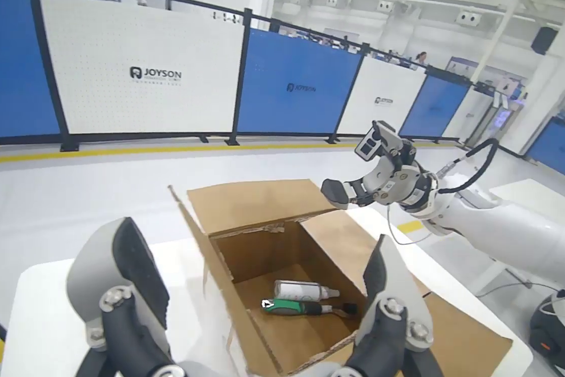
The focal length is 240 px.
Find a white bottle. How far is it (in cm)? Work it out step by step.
Location: (304, 290)
Endpoints: (274, 289), (339, 293)
Size in the image = √((339 - 274)² + (293 - 289)²) = 65 px
Real size ≈ 14.2 cm
Depth = focal length × real size / size in the image = 240 × 14.2 / 65 = 52.4 cm
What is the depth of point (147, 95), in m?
2.065
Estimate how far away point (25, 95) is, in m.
1.654
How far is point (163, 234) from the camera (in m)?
1.482
